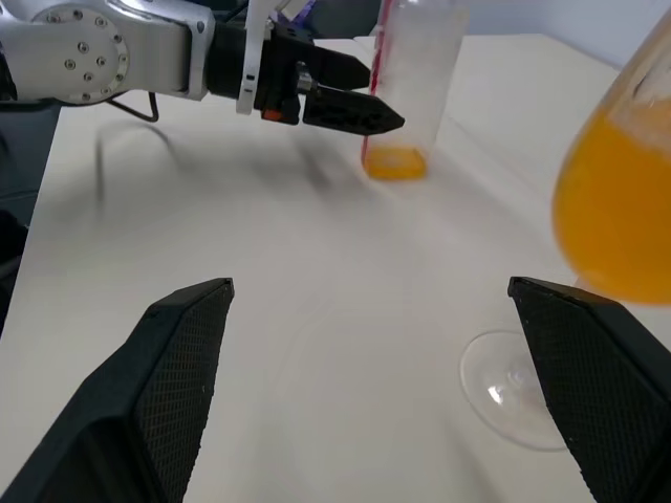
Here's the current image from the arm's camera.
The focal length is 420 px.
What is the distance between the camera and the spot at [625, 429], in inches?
Roughly 2.5 inches.
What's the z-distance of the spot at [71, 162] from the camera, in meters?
About 0.375 meters.
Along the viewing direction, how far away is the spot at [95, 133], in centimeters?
Around 41.3 centimeters.
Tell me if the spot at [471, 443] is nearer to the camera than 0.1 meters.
no
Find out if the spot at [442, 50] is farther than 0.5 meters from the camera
no
